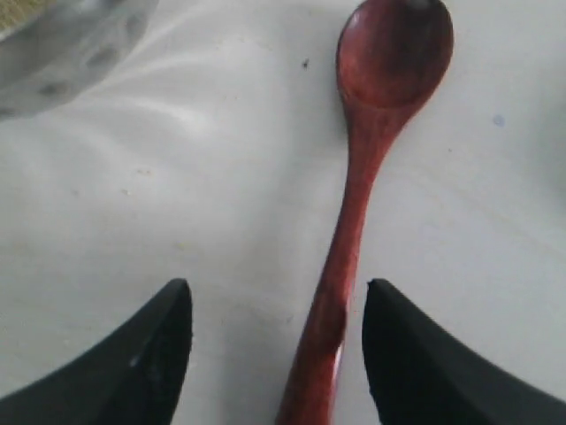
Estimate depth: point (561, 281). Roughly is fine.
14 centimeters

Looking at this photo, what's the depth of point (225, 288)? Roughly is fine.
15 centimeters

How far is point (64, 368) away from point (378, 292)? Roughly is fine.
7 centimeters

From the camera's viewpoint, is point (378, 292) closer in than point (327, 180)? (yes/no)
yes

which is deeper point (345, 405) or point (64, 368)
point (345, 405)

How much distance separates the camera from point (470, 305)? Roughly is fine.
14 centimeters

